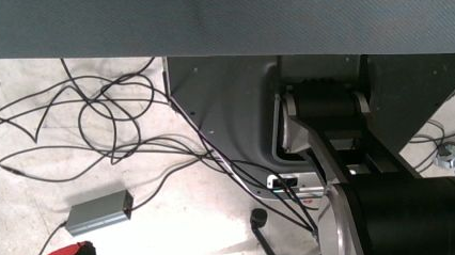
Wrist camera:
How wide is the small grey box, so I know how far to open the claw? about 0.10 m
Depth to the small grey box, please. about 1.33 m
What is the length of the small grey box at its widest or tallest, whichever is longer? about 0.23 m
